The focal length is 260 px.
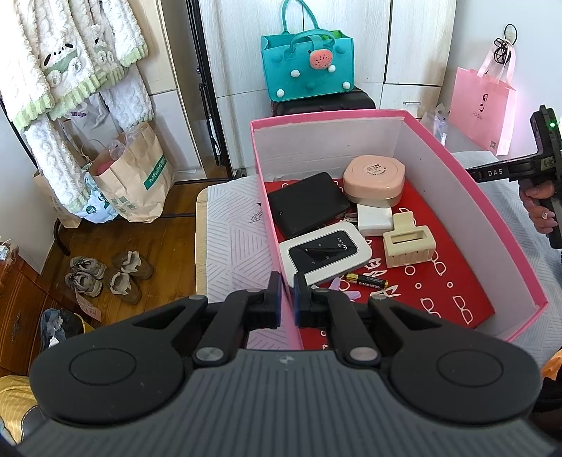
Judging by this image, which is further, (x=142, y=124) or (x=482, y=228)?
(x=142, y=124)

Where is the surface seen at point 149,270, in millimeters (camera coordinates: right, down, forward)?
(-589, 227, 1019)

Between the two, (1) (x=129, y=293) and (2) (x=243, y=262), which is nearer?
(2) (x=243, y=262)

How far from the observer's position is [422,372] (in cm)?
4.9

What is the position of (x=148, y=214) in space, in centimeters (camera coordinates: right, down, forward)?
(-55.9, -1.8, 97.3)

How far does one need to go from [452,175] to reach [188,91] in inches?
44.65

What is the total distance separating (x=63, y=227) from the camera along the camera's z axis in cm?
104.7

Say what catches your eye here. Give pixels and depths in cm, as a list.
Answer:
- black flat case [307,207]: 30.1 cm
- small white block [374,218]: 28.5 cm
- battery [367,281]: 24.5 cm
- round pink tin [374,179]: 29.1 cm
- pink box [485,207]: 19.8 cm
- grey patterned bed cover [232,246]: 29.5 cm

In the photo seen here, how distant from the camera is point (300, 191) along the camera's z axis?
0.313m

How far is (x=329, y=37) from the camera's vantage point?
2.212ft

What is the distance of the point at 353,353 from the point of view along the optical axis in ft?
0.192

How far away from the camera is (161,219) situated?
1.231m

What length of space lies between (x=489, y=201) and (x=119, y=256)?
4.151 feet

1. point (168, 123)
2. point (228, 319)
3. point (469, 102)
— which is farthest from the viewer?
point (168, 123)

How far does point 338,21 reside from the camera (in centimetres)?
75.7

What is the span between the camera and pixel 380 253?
0.270 metres

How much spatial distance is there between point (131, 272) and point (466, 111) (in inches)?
60.83

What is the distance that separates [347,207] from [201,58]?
84.4cm
